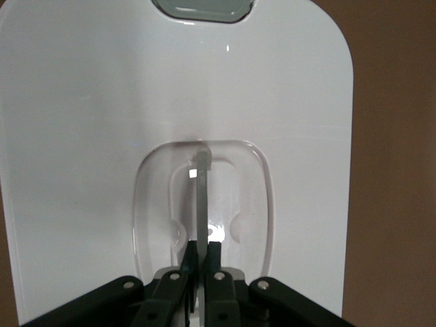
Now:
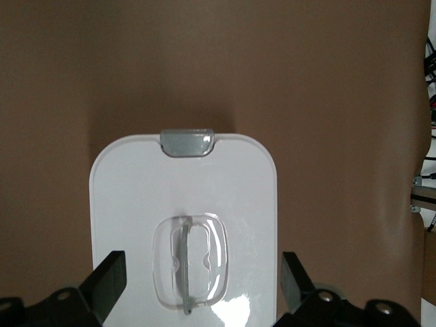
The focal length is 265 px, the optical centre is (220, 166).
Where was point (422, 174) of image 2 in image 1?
out of view
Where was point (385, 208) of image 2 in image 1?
out of view
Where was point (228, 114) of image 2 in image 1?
hidden
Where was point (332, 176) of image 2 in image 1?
[382, 121]
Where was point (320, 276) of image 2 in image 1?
[363, 257]
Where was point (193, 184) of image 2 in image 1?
[214, 77]
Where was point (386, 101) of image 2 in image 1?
out of view
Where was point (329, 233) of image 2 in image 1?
[376, 200]
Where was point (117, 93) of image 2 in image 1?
out of view
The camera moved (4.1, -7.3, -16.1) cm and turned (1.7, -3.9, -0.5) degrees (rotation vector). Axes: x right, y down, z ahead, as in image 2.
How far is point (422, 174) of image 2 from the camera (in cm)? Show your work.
In image 1: out of view, so can't triangulate
Depth ≈ 57.9 cm
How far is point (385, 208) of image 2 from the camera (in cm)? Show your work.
In image 1: out of view, so can't triangulate
Depth ≈ 56.9 cm
